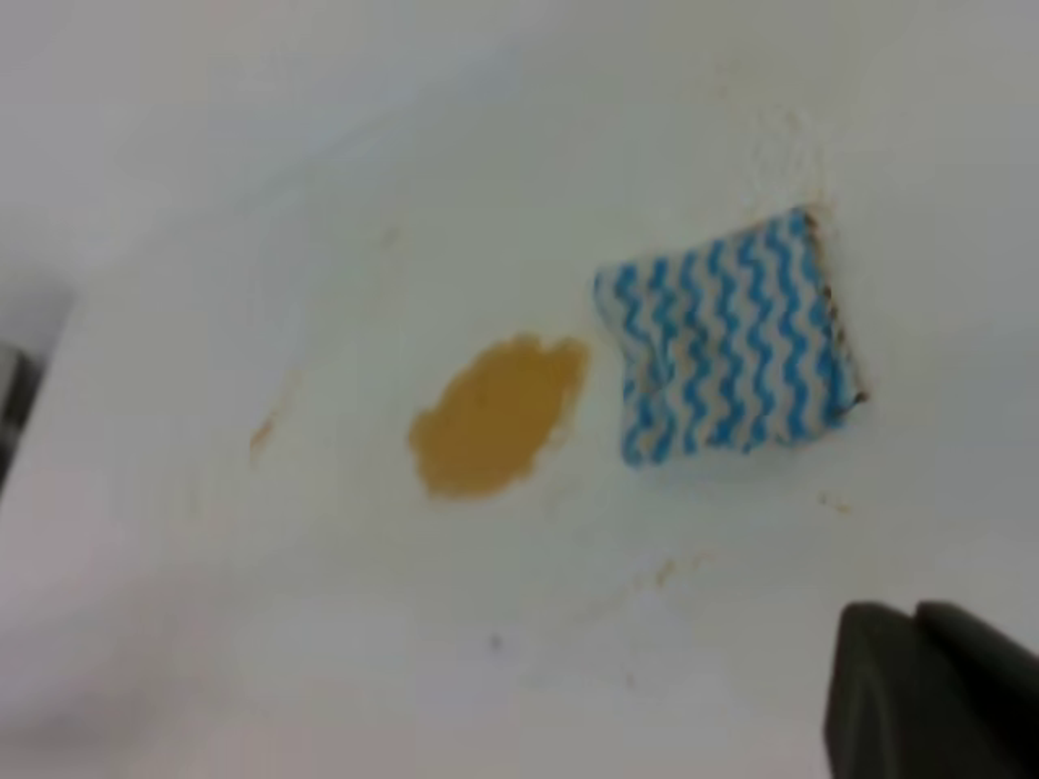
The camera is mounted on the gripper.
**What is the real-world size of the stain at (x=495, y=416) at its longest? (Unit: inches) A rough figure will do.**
4 in

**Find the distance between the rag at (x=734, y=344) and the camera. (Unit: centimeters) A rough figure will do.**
38 cm

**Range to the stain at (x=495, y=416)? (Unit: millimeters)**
454 mm

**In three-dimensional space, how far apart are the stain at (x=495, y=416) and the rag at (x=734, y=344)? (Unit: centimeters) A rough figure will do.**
12 cm

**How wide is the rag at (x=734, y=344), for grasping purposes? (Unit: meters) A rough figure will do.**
0.09 m

